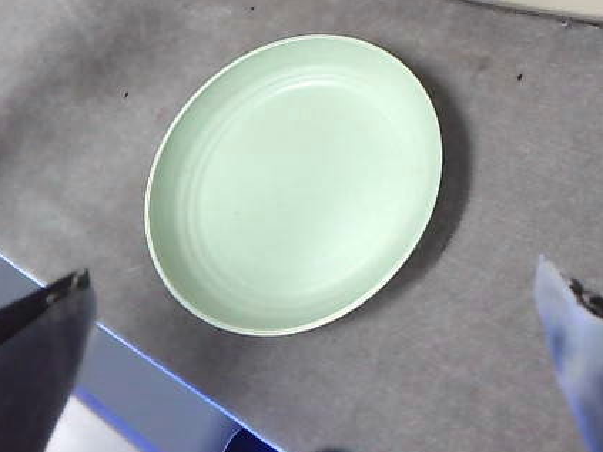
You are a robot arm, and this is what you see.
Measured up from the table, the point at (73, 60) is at 0 millimeters.
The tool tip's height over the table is 230 millimeters.
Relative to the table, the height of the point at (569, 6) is 24 millimeters.
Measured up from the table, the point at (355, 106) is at 16 millimeters.
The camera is 353 millimeters above the table.
